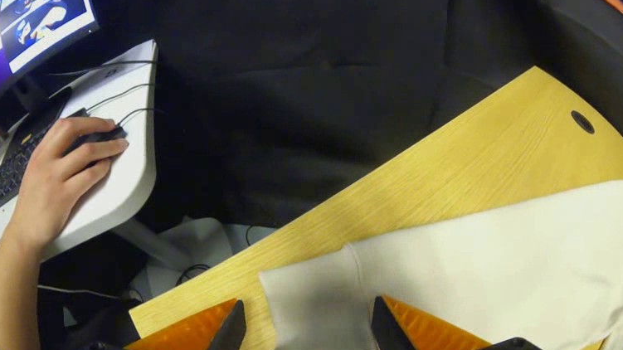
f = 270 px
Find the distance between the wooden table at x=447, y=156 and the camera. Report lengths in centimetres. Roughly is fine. about 22 centimetres
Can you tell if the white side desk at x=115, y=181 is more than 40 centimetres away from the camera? no
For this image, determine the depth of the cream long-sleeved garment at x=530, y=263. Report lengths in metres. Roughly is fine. about 0.14 metres
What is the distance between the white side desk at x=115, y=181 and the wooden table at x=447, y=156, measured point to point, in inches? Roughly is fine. about 12 inches
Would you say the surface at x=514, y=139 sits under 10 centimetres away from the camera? no
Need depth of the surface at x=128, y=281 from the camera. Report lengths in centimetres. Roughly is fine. about 88 centimetres
